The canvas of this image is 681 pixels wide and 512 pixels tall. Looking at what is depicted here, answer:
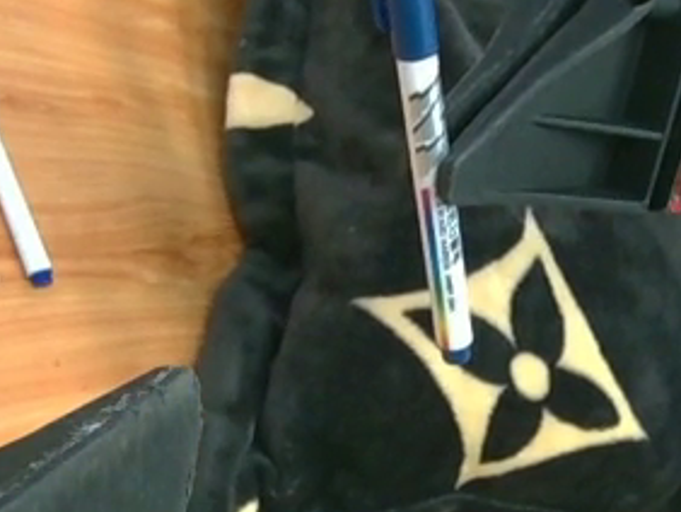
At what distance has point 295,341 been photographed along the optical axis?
44.2 centimetres

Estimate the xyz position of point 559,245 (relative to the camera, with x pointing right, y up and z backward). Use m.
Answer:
(0.107, 0.005, -0.452)

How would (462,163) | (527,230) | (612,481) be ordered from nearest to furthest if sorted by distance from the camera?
(462,163)
(527,230)
(612,481)

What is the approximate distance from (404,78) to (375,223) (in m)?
0.232

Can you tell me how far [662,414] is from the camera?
474 mm

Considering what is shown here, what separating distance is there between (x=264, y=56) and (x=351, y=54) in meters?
0.056

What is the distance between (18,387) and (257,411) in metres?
0.103

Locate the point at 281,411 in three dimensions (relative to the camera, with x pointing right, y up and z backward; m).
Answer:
(-0.025, -0.070, -0.429)

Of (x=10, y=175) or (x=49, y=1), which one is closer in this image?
(x=10, y=175)

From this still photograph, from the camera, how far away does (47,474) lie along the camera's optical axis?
105 mm

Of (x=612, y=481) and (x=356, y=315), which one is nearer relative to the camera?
(x=356, y=315)

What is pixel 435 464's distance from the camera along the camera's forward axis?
445 mm

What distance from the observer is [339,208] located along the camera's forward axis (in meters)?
0.482

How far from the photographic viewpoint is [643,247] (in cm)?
47.4

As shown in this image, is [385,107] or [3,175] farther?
[385,107]

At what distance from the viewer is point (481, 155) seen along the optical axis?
24.7cm

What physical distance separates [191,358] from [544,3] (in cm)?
25.6

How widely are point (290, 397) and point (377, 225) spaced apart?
9.3cm

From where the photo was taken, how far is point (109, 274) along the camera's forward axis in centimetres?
44.1

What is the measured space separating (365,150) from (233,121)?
0.289 feet

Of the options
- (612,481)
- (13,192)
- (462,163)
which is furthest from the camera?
(612,481)

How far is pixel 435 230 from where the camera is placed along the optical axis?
0.832 feet

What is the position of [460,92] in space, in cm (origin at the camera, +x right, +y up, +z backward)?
(3.3, 4.5, -25.9)
